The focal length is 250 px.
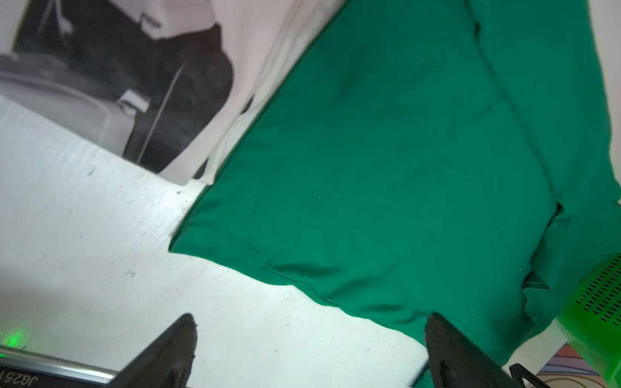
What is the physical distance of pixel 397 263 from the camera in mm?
257

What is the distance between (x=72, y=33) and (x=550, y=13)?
32.4cm

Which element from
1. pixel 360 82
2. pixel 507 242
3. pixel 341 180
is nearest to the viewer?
pixel 360 82

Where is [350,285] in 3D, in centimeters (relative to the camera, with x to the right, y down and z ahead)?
(3.8, 8.1, 24.1)

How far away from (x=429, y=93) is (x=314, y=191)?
0.12 meters

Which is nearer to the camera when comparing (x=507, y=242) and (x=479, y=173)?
(x=479, y=173)

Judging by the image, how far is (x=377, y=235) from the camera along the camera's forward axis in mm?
232

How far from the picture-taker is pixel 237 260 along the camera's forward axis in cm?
18.9

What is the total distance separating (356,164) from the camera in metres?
0.20

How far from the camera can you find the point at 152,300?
0.18 meters

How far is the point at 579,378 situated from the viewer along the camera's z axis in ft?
1.94

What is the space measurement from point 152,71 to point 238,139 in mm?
67

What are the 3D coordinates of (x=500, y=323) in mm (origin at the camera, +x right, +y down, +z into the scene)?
(305, 194, 410)

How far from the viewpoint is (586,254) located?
1.363 ft

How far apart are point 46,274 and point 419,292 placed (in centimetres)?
31.8

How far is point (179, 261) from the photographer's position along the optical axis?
17.6 centimetres

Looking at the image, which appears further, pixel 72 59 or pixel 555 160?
pixel 555 160

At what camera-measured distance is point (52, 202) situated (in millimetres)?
138

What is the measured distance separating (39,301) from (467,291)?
0.41 metres

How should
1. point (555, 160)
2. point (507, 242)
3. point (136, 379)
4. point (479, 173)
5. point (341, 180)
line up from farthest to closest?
point (507, 242)
point (555, 160)
point (479, 173)
point (341, 180)
point (136, 379)

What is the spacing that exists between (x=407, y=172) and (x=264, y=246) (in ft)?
0.43

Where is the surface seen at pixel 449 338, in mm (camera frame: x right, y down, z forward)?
(42, 41, 77)

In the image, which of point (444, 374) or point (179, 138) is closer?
point (444, 374)
